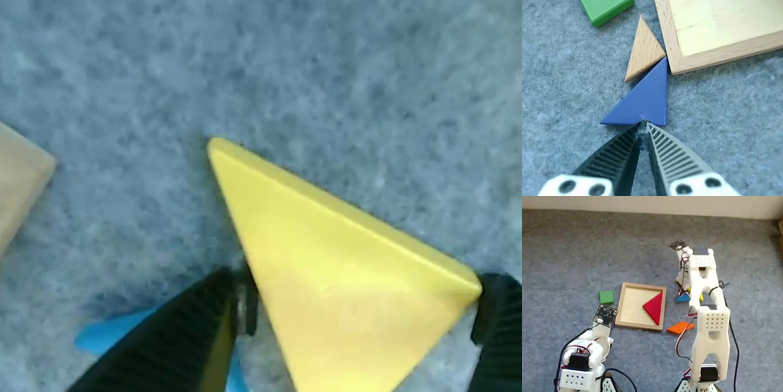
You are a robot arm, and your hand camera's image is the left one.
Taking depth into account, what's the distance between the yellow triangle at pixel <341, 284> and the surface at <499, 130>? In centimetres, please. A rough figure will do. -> Around 5cm, point to point.
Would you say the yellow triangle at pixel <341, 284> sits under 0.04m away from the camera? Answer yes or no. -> no
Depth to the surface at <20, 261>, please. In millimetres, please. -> I'd say 121mm.
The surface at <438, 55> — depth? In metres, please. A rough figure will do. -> It's 0.09m away.
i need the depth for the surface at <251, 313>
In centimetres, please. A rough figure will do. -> Roughly 11cm from the viewpoint.
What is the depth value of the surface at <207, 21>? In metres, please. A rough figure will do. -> Its depth is about 0.09m.
